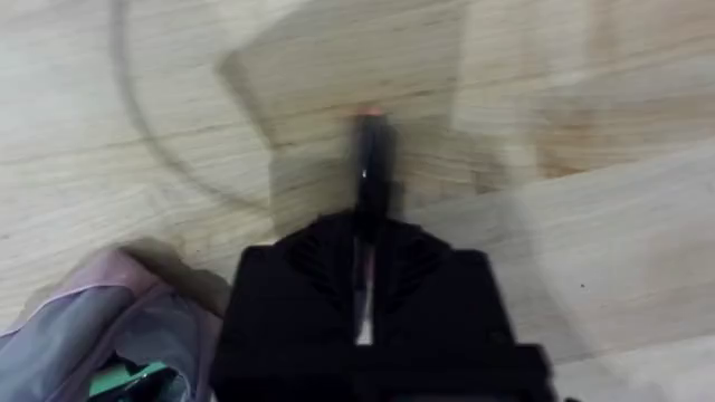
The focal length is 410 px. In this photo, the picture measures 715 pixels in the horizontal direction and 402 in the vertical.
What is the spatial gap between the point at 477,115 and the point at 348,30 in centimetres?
6.8

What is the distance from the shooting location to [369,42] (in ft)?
0.55

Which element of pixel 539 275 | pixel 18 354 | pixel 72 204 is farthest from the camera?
pixel 539 275

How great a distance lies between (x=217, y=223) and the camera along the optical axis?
0.663 feet

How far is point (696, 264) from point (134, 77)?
0.30 meters

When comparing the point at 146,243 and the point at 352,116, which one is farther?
the point at 146,243

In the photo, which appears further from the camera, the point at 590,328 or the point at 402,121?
the point at 590,328

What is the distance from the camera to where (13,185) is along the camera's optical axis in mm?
186

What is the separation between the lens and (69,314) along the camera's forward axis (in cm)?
17.1

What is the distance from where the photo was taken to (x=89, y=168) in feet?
0.61

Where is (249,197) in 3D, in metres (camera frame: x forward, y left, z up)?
(0.196, 0.054, -0.001)

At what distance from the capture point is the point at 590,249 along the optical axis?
224 mm

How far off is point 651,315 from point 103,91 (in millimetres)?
319

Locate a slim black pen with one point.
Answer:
[371,168]

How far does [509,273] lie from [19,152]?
24.6 cm

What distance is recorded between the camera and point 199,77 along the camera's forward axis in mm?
170

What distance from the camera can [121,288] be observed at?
0.18 m

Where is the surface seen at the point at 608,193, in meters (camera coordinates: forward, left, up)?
(0.208, -0.125, 0.001)
